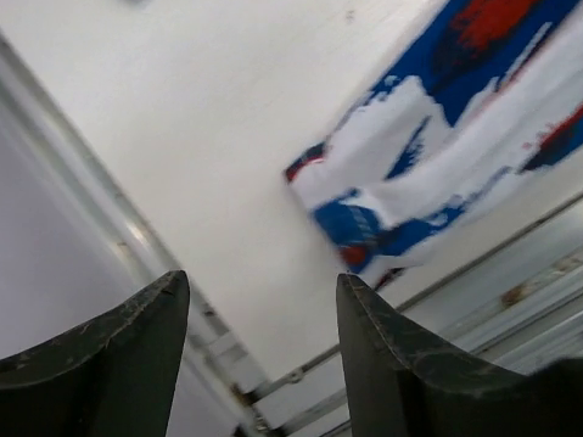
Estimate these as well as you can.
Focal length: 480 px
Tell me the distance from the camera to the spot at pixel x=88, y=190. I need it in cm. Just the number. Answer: 28.5
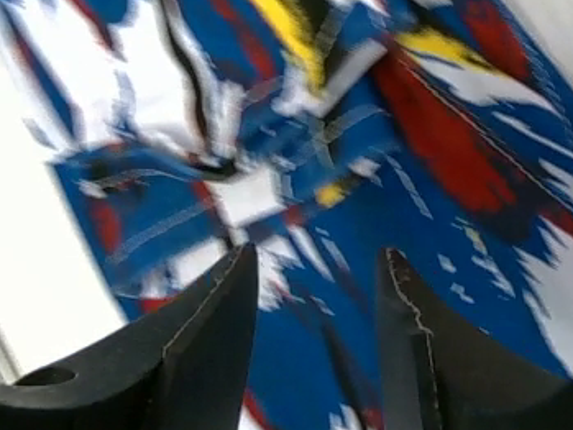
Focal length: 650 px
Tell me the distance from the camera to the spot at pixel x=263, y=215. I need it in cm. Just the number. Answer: 25.2
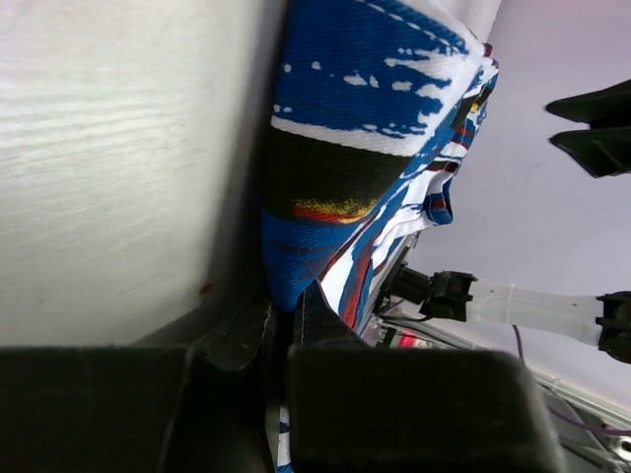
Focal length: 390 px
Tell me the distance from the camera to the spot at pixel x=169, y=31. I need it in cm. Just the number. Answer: 6.7
